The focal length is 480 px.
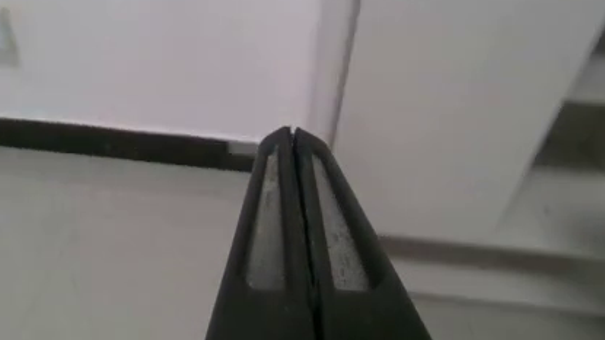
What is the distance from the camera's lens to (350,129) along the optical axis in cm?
50.9

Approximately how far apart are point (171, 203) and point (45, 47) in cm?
31.4

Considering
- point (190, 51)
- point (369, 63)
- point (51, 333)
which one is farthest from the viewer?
point (190, 51)

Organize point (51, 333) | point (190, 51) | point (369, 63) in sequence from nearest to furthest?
1. point (369, 63)
2. point (51, 333)
3. point (190, 51)

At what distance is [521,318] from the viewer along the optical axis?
2.318ft

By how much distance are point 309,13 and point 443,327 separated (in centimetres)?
47.4

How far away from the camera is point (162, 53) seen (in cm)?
70.8

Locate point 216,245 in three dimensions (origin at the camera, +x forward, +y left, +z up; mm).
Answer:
(711, 133, -115)

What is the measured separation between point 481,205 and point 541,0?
9.54 inches

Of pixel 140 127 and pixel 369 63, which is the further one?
pixel 140 127

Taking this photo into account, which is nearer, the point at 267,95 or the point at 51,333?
the point at 51,333

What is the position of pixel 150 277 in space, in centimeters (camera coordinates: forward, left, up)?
(65.8, 21.8, -15.4)

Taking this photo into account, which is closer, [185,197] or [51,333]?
[51,333]

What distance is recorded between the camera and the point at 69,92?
0.745m

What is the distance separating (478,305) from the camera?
2.337 ft

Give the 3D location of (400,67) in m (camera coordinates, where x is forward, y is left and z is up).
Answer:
(0.466, -0.091, 0.098)

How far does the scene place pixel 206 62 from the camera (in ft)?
2.352

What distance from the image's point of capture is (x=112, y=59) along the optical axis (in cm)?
71.2

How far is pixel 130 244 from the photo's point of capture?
0.693 metres

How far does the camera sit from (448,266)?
28.23 inches

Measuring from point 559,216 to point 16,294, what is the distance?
743mm

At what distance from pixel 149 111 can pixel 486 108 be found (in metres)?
0.515

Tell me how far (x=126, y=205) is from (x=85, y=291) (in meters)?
0.158
